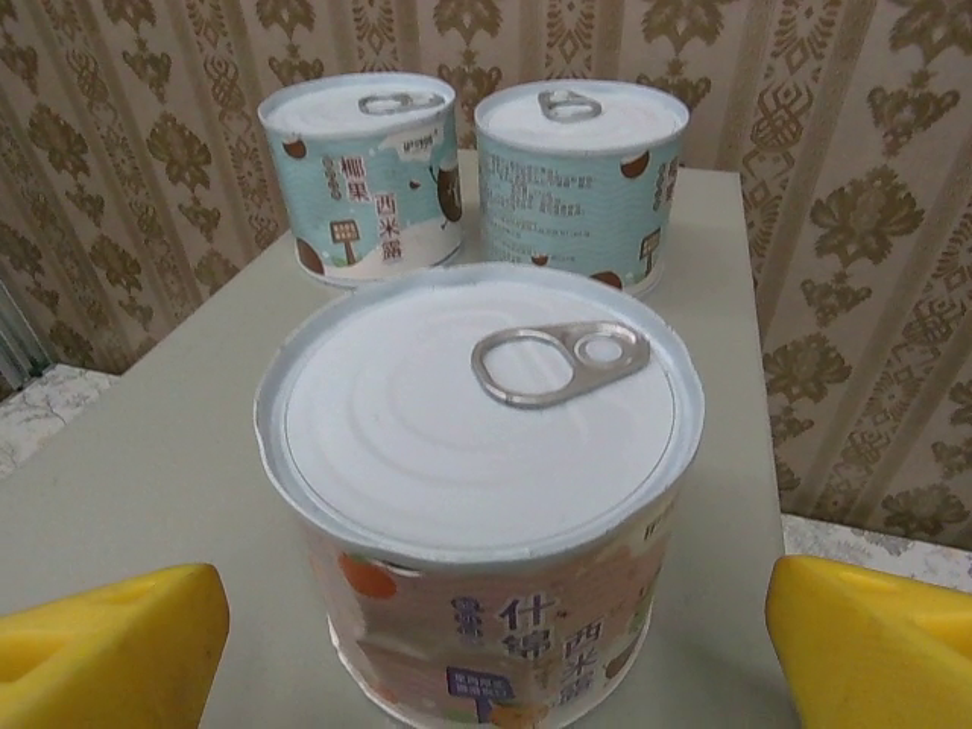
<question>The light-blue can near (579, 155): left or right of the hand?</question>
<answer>Right, as far as I can tell.</answer>
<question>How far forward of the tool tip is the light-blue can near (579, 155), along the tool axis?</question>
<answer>About 12 centimetres, forward only.</answer>
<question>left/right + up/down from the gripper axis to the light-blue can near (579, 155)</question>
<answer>It's 3 centimetres to the right and 5 centimetres up in the gripper's frame.</answer>
